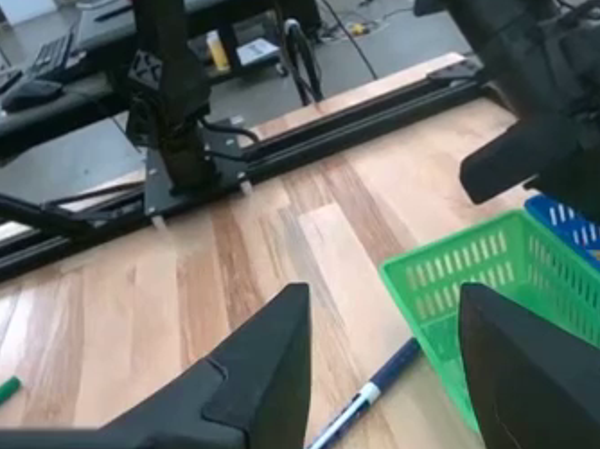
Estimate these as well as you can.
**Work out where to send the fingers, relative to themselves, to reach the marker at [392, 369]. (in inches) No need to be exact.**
right 1 / down 7 / forward 9

